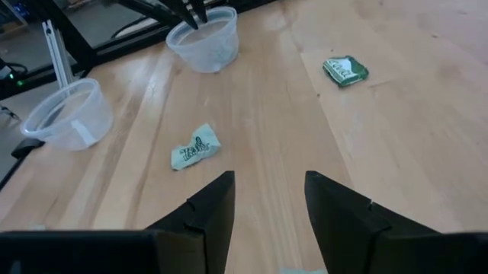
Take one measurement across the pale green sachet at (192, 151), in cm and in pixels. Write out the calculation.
Actual size ≈ 5.3 cm
Opposite edges: (174, 168), (214, 133)
Size in the image = sqrt((214 - 174)^2 + (168 - 133)^2) = 53 px
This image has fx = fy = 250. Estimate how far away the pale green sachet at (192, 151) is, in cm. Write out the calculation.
Distance = focal length * actual size / size in the image = 250 * 5.3 / 53 = 25.0 cm
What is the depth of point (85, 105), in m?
0.294
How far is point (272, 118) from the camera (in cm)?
25.0
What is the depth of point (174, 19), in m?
0.476
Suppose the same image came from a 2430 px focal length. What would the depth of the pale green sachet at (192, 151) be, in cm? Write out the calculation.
Distance = focal length * actual size / size in the image = 2430 * 5.3 / 53 = 243.0 cm
